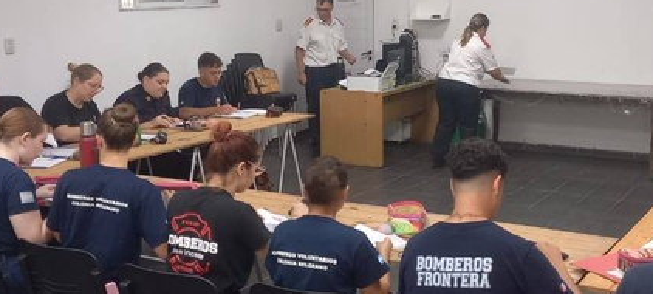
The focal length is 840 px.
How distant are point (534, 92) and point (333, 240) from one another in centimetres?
535

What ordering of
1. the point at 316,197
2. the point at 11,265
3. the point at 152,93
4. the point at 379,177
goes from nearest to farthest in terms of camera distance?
the point at 316,197
the point at 11,265
the point at 152,93
the point at 379,177

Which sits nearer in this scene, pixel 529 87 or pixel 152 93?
pixel 152 93

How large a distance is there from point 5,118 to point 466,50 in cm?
469

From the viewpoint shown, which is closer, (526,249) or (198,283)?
(526,249)

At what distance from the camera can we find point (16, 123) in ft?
11.2

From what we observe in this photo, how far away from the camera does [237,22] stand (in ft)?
27.7

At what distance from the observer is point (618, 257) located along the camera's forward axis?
9.27ft

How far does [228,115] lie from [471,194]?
13.3 feet

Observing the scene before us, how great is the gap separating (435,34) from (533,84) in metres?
1.34

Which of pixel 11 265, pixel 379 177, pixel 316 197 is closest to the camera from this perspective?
pixel 316 197

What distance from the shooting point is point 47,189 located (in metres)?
3.90

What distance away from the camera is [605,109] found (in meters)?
7.90

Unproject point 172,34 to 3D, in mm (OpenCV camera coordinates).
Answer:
(-1384, -1019, 7727)

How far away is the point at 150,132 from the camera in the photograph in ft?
18.0

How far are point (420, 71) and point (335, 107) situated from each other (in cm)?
141

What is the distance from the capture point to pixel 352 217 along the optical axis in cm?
354

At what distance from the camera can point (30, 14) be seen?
6421 mm

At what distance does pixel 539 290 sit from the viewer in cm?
219

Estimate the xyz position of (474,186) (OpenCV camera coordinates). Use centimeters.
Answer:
(41, 11, 231)

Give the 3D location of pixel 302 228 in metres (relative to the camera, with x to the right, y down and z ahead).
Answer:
(-0.07, 0.25, 2.60)

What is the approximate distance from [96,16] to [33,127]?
3.72 metres

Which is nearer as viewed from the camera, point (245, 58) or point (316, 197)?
point (316, 197)
